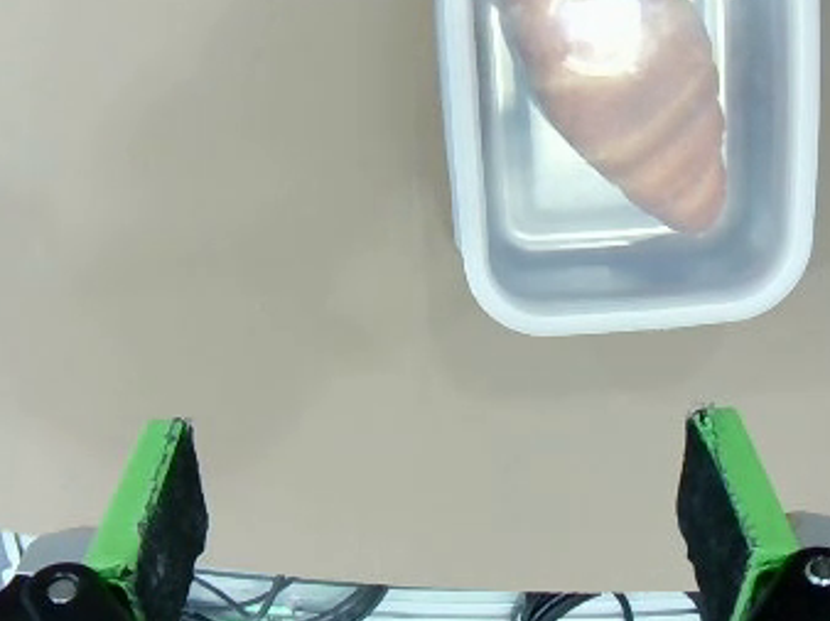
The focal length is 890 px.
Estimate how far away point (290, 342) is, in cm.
40.0
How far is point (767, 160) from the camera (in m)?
0.354
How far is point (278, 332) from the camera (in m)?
0.398
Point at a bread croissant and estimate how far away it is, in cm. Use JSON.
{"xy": [612, 45], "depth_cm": 31.0}
